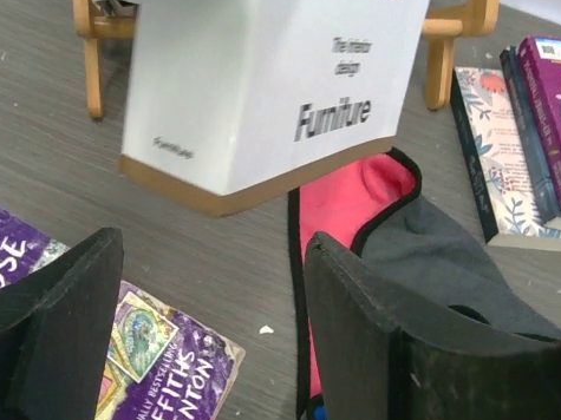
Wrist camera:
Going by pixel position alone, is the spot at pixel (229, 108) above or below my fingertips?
The spot at pixel (229, 108) appears above the fingertips in the image.

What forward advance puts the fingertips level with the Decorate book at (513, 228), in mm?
Approx. 163 mm.

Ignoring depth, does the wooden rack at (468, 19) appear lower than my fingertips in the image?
No.

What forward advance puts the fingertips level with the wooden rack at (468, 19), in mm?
Approx. 321 mm.

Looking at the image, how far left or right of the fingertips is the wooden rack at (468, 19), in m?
Something like 0.227 m right.

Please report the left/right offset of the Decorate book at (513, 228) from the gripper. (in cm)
Should be 25.4 cm right.

